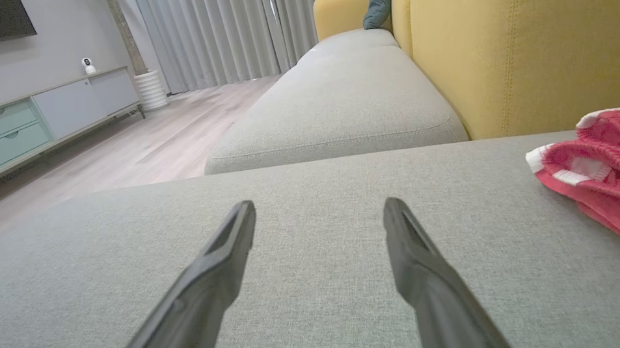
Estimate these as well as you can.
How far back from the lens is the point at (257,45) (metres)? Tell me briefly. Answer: The scene depth at the point at (257,45) is 3.74 metres.
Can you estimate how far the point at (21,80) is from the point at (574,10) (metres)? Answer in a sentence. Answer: The direct distance between the point at (574,10) and the point at (21,80) works out to 3.16 metres.
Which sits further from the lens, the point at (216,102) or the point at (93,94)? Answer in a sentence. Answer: Measured from the camera, the farther of the point at (93,94) and the point at (216,102) is the point at (216,102).
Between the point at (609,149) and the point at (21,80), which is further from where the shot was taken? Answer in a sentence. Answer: Given the point at (21,80) and the point at (609,149), the farther one from the lens is the point at (21,80).
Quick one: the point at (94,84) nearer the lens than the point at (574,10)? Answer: No.
